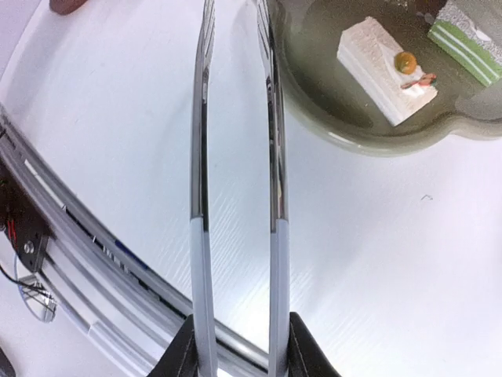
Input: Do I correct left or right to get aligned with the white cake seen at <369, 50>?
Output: right
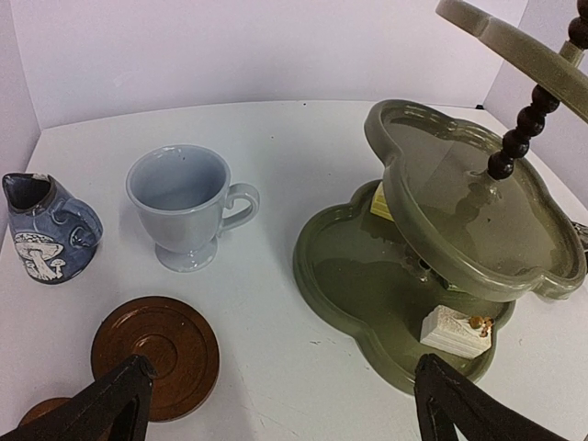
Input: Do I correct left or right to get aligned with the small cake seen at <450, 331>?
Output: right
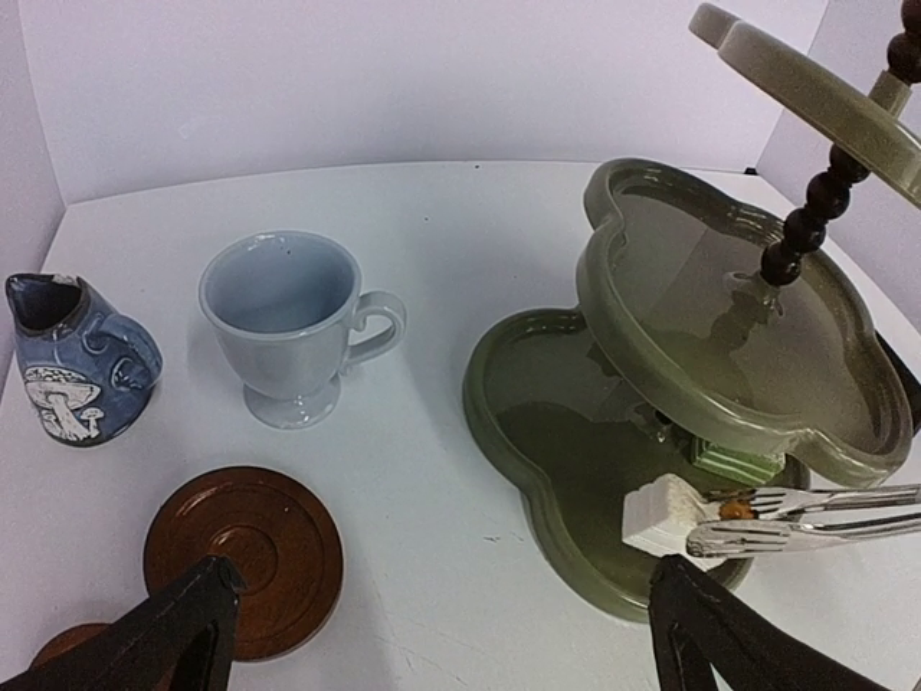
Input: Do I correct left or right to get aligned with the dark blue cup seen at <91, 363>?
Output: left
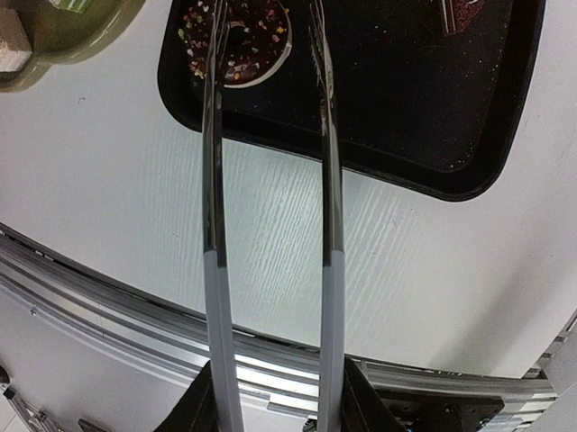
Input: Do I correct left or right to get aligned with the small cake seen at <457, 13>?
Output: right
